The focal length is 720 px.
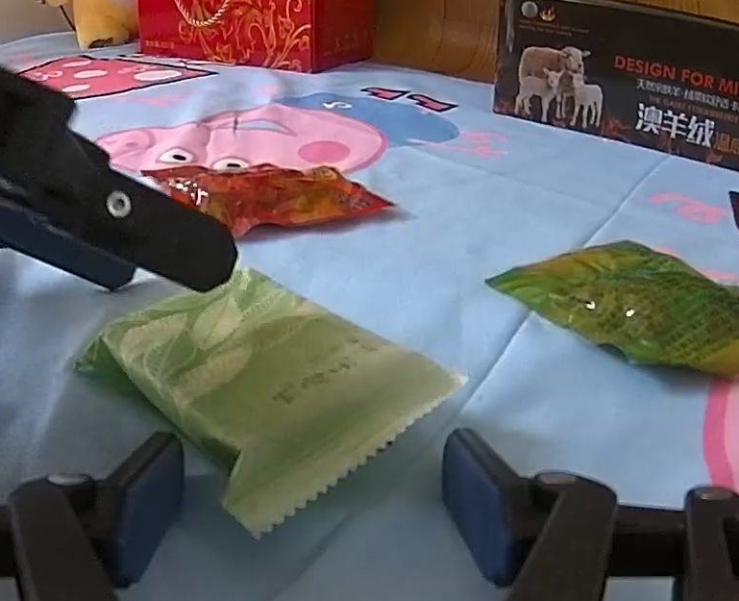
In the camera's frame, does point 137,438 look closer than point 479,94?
Yes

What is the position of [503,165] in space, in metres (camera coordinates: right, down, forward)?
(0.068, -0.067, 0.353)

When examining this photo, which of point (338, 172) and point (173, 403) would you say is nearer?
point (173, 403)

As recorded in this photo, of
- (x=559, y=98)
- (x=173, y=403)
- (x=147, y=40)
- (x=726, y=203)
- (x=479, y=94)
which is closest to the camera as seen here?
(x=173, y=403)

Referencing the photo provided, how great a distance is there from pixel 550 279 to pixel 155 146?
230 millimetres

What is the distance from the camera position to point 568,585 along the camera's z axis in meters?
0.069

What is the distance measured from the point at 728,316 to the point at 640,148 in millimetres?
225

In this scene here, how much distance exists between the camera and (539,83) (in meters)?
0.436

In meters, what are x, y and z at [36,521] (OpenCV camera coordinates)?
(-0.040, 0.027, 0.077)

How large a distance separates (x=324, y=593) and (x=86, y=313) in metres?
0.130

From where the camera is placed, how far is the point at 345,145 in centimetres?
37.3

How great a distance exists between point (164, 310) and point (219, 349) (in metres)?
0.030

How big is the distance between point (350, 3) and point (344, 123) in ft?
0.768

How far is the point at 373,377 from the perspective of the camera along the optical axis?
148 mm

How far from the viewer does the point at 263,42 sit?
573 mm

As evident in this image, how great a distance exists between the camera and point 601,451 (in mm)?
167

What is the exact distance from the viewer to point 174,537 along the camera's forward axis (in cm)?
13.6

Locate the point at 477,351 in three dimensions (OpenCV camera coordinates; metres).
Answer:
(0.031, 0.015, 0.204)

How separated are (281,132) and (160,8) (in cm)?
31.6

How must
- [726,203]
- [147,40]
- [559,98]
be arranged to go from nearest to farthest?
1. [726,203]
2. [559,98]
3. [147,40]

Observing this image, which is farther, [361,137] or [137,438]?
[361,137]

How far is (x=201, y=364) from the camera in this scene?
153 mm

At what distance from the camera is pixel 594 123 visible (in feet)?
1.397
